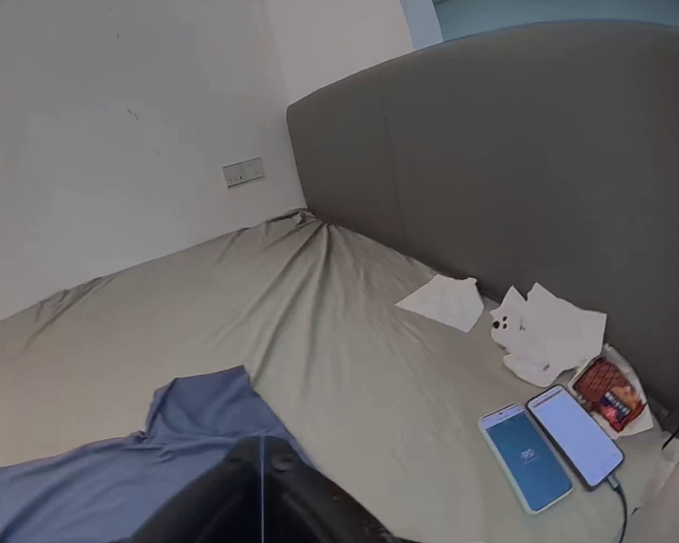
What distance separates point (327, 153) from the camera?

41.1 inches

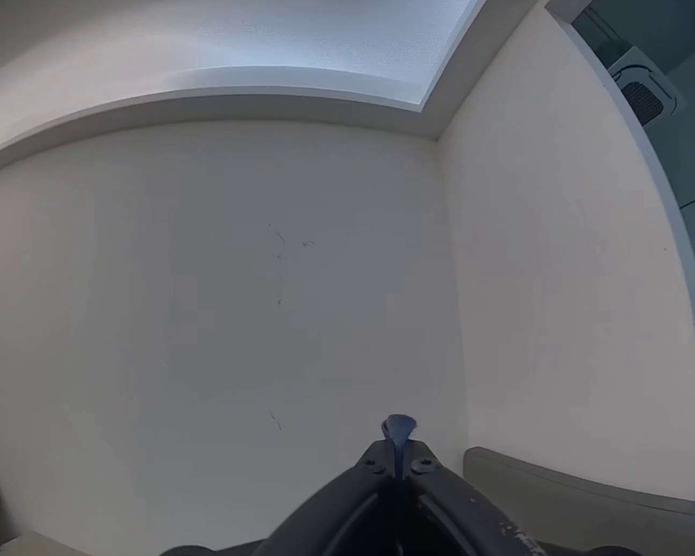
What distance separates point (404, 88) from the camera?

52.0 inches

